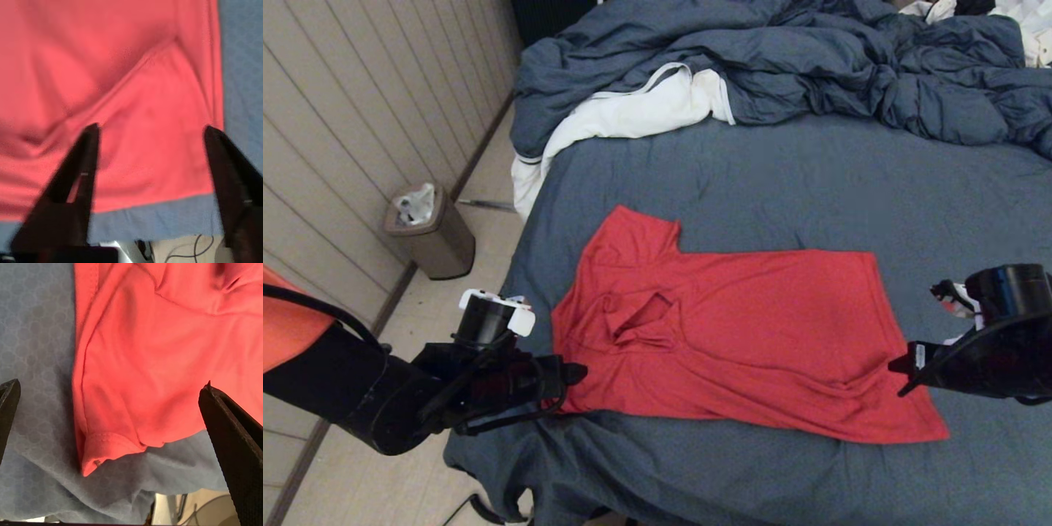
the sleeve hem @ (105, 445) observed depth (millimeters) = 145
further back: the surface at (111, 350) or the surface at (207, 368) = surface at (207, 368)
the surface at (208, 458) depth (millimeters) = 240
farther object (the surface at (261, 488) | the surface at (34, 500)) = surface at (34, 500)
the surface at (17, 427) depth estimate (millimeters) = 128
